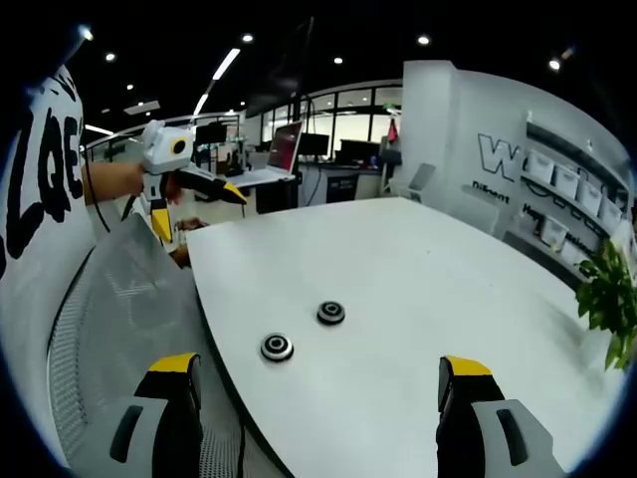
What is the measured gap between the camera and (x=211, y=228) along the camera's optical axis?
1.962ft

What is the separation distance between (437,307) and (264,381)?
34.0 cm

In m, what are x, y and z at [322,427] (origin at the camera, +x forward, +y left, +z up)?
(0.176, -0.003, -0.192)

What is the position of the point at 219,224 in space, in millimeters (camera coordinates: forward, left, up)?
(630, 330, 100)

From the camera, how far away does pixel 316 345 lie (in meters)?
0.281

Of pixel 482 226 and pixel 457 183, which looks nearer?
pixel 482 226

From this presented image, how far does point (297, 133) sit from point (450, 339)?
2.781ft

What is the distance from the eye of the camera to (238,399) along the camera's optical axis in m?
0.206

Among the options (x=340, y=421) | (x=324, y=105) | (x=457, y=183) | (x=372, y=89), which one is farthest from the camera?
(x=324, y=105)

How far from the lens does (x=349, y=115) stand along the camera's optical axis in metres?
3.350

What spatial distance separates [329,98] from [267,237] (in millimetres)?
4386

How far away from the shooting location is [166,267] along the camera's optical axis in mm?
314

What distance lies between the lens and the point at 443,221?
0.886 meters

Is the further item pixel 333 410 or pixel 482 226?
pixel 482 226

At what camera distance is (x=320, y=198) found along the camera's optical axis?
2.250 m

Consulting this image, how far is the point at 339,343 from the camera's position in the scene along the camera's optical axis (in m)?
0.287

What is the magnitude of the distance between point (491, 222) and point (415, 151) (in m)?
1.634
